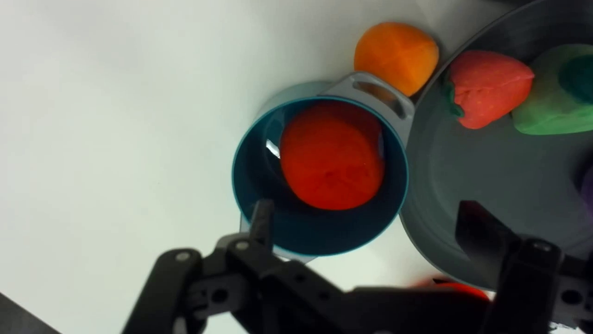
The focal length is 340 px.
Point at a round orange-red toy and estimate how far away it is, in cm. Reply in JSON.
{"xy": [333, 158], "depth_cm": 21.9}
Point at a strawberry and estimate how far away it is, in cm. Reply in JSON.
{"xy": [491, 86], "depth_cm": 22.2}
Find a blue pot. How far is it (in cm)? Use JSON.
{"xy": [319, 239], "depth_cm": 24.9}
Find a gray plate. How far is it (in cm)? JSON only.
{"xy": [468, 172], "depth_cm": 29.5}
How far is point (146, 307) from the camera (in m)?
0.088
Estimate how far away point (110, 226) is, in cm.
32.9
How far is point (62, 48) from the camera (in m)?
0.265
